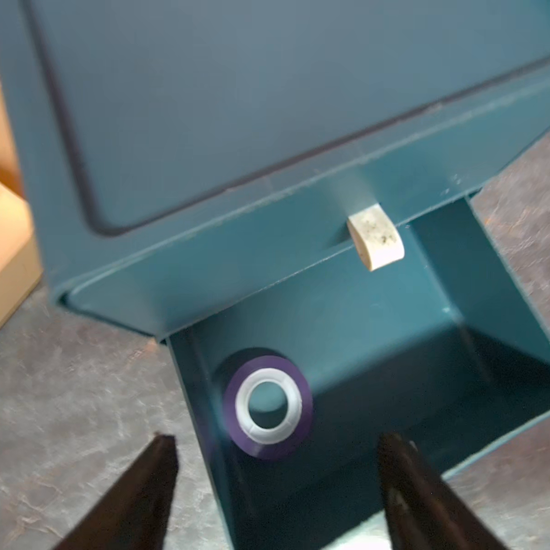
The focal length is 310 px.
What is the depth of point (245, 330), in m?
0.209
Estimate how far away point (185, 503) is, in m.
0.246
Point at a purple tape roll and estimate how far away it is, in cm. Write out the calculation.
Position in the image: (270, 443)
Opposite edges: (233, 375), (303, 439)
Span in the image = √((303 − 233)² + (439 − 375)²) = 95 px
Real span ≈ 5.7 cm
Depth = focal length × real span / span in the image = 310 × 5.7 / 95 = 18.6 cm
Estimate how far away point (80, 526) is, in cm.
6.2
